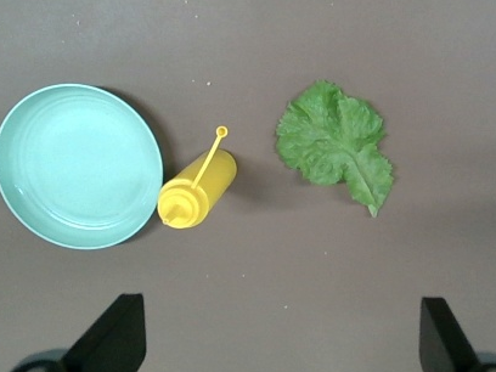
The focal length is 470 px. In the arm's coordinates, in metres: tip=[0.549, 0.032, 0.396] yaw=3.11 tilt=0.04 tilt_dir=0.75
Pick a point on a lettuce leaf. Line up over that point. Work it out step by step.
Lettuce leaf: pixel (330, 131)
Spot straight below the gripper: (314, 140)
Error right in the picture ~ 0.018 m
Error up in the picture ~ 0.011 m
Picture right, in the arm's axes = (cos(yaw), sin(yaw)) = (cos(3.11), sin(3.11)) = (-1.000, 0.032)
Picture up, in the arm's axes = (-sin(yaw), cos(yaw)) = (-0.032, -1.000)
Move = error right * picture right + error up * picture up = 0.018 * (-1.000, 0.032) + 0.011 * (-0.032, -1.000) = (-0.018, -0.010) m
New position = tip + move = (0.549, 0.032) + (-0.018, -0.010) = (0.531, 0.022) m
Distance to move = sqrt((-0.018)**2 + (-0.010)**2) = 0.021 m
Lined up before the move (within 0.02 m)? 0.021 >= 0.02, so no
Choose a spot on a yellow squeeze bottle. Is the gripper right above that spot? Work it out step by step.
Yellow squeeze bottle: pixel (195, 190)
Spot straight below the gripper: (314, 140)
Error right in the picture ~ -0.102 m
Error up in the picture ~ -0.022 m
Picture right, in the arm's axes = (cos(yaw), sin(yaw)) = (cos(3.11), sin(3.11)) = (-1.000, 0.032)
Picture up, in the arm's axes = (-sin(yaw), cos(yaw)) = (-0.032, -1.000)
Move = error right * picture right + error up * picture up = -0.102 * (-1.000, 0.032) + (-0.022) * (-0.032, -1.000) = (0.103, 0.019) m
New position = tip + move = (0.549, 0.032) + (0.103, 0.019) = (0.652, 0.051) m
Distance to move = sqrt(0.103**2 + 0.019**2) = 0.105 m
Lined up (within 0.02 m)? 0.105 >= 0.02, so no
